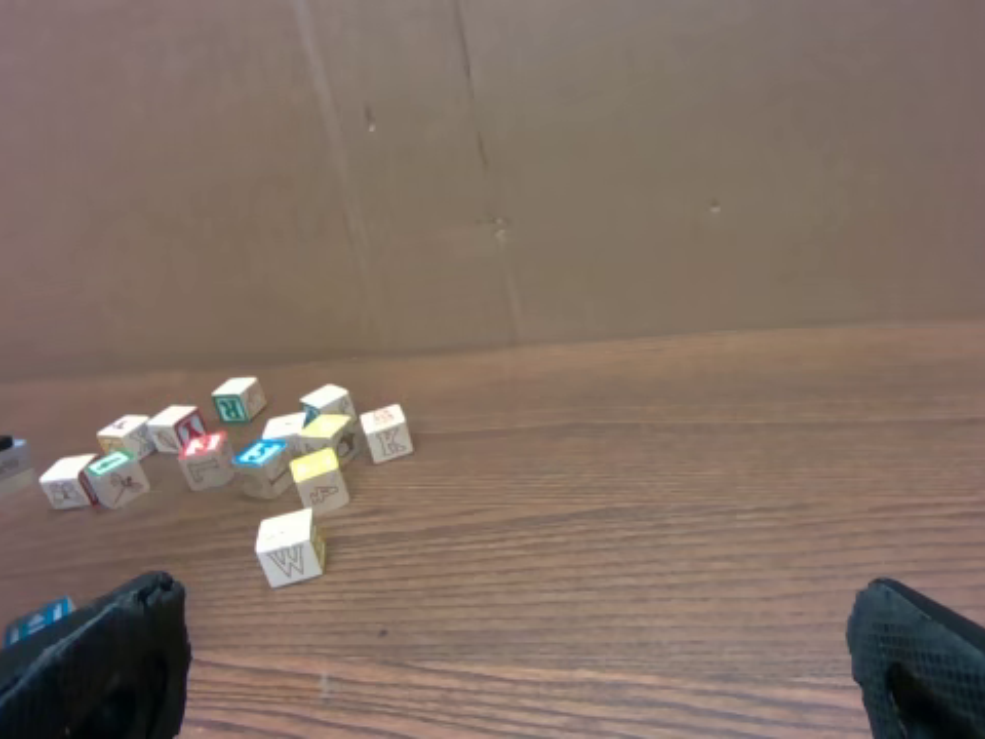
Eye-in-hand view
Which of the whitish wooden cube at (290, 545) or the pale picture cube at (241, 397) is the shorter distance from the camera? The whitish wooden cube, it seems.
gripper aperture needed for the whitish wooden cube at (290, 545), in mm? About 35 mm.
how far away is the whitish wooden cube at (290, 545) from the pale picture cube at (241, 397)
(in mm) Just about 250 mm.
